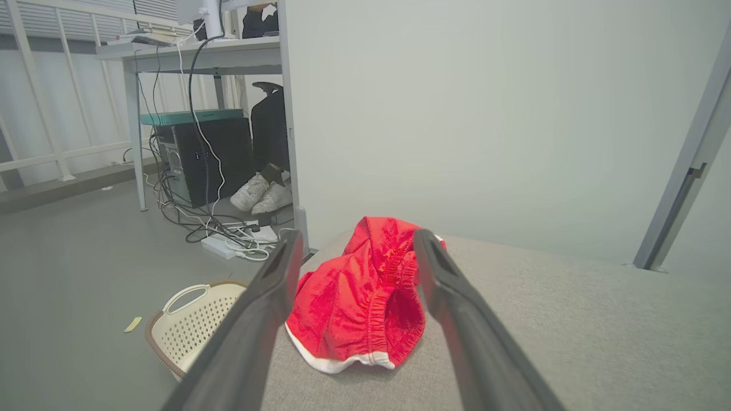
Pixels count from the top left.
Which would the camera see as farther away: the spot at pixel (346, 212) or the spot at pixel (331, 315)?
The spot at pixel (346, 212), by depth.
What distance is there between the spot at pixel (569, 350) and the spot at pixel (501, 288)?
That's roughly 0.105 m.
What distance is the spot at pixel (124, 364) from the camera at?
The spot at pixel (124, 364) sits about 0.678 m away.
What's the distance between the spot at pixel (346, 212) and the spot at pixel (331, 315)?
Somewhere around 0.662 m.
